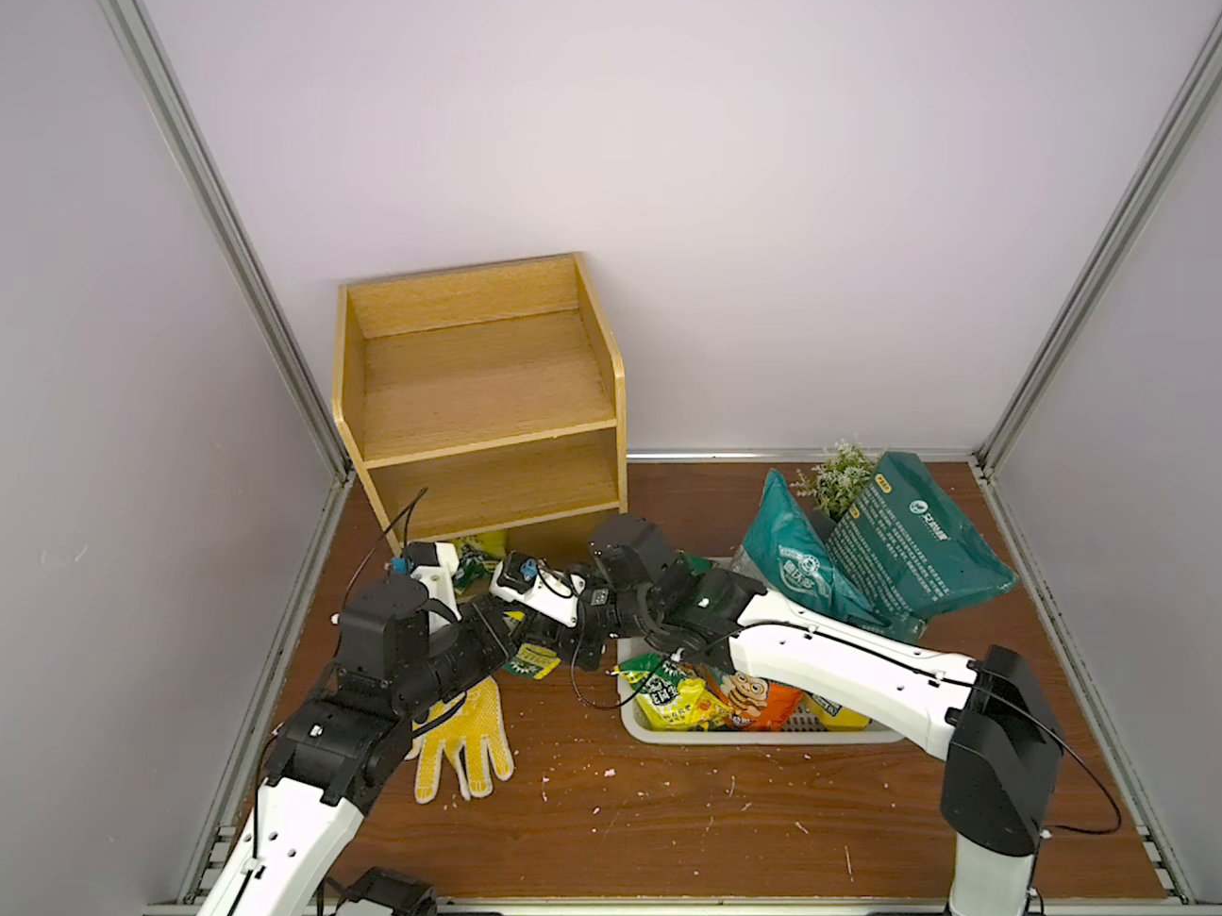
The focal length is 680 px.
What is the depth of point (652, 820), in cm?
84.3
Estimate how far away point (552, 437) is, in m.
0.827
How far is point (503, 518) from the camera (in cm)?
93.3
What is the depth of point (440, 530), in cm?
92.1
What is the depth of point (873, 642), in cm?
52.6
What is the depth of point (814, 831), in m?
0.833
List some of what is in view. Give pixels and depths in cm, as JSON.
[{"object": "artificial green plant", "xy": [836, 483], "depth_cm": 96.4}, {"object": "large dark green bag", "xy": [907, 549], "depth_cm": 77.5}]
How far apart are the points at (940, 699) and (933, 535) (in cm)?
32.9
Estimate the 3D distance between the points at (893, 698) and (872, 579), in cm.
32.9
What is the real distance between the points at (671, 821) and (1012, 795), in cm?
47.7
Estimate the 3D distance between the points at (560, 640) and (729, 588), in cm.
17.8
